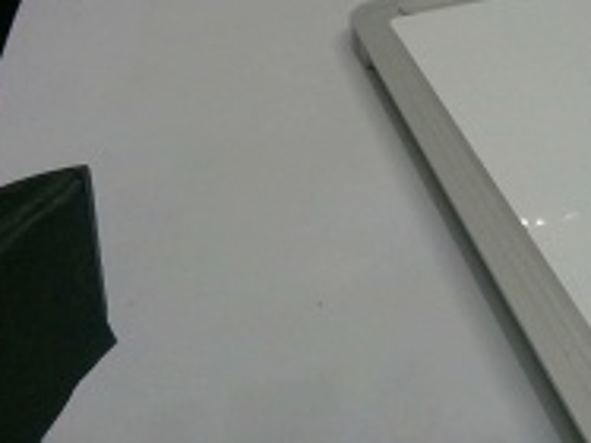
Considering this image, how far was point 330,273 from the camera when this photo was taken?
216mm

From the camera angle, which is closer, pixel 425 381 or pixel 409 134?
pixel 425 381

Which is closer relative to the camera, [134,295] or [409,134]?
[134,295]

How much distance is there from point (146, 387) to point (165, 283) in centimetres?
3.8

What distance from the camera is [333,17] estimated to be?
1.117ft

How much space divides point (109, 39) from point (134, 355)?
0.672 feet

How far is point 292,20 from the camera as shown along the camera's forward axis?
34.5 centimetres

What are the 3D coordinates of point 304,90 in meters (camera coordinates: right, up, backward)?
(0.005, 0.057, -0.295)

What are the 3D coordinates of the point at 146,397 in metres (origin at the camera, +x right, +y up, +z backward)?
(-0.039, -0.047, -0.195)

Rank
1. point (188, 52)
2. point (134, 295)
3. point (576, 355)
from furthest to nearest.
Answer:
point (188, 52)
point (134, 295)
point (576, 355)

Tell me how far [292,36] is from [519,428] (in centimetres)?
22.3

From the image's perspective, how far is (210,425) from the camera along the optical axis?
0.606 feet

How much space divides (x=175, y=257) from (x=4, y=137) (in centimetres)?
11.7

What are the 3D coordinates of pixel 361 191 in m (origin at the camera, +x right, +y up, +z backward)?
(0.024, 0.011, -0.242)

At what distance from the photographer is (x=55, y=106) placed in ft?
1.035

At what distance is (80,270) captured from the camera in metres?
0.087

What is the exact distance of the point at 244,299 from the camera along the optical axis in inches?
8.44

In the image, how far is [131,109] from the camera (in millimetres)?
304

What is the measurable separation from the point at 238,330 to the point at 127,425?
0.038m

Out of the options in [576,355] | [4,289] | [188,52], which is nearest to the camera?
[4,289]

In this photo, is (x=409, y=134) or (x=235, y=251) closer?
(x=235, y=251)

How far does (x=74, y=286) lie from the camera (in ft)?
0.281

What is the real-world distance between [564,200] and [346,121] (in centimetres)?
9.6
